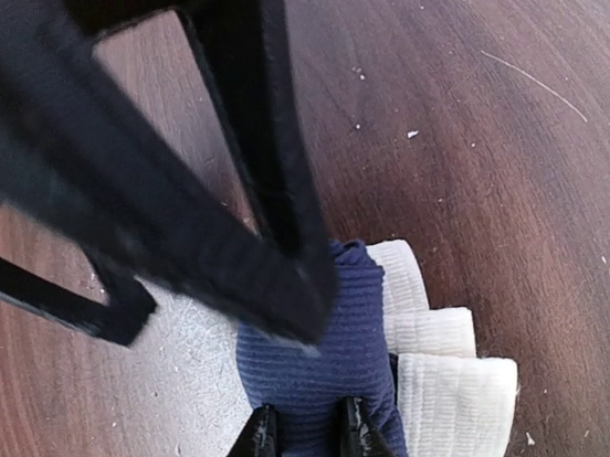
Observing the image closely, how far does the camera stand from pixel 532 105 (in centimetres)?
12.7

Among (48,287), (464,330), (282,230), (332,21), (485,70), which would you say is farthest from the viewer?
(332,21)

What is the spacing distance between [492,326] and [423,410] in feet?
0.124

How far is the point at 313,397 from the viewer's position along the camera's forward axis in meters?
0.084

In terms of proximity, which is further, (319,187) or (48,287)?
(319,187)

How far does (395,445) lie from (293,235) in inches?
2.62

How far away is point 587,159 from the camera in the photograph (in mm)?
117

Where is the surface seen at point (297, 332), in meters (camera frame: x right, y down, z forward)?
(-0.001, 0.016, 0.056)

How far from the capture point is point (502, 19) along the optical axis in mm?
139

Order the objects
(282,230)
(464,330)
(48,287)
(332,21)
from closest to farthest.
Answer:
(282,230), (48,287), (464,330), (332,21)

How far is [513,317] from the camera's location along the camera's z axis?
0.368 feet

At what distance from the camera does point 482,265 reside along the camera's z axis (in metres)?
0.119

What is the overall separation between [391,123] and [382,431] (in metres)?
0.109

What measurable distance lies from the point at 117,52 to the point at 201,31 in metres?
0.188

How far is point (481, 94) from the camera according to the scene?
0.134 m

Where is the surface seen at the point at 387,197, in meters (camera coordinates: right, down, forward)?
(0.030, -0.011, 0.133)

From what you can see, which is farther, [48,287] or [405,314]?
[405,314]

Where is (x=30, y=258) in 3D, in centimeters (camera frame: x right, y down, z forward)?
(-15.6, 1.8, 17.3)

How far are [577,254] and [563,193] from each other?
2.3cm

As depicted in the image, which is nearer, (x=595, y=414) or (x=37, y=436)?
(x=595, y=414)

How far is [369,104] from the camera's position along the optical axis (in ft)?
0.472

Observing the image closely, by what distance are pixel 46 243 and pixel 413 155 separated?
0.189 meters

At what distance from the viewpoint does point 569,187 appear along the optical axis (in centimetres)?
11.7
